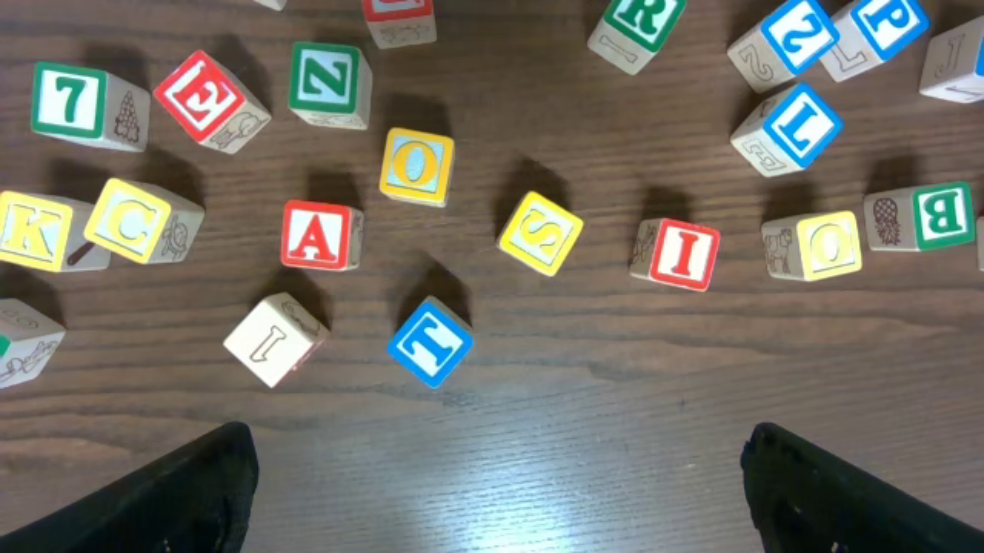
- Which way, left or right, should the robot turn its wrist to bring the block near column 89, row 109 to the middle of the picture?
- left
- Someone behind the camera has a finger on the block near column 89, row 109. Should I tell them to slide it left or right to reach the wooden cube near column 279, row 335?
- right
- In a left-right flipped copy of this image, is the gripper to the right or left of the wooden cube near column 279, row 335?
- left
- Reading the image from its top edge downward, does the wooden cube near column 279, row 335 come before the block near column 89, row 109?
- no
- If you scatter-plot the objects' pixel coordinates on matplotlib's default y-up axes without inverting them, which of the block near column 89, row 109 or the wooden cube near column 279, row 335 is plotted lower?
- the block
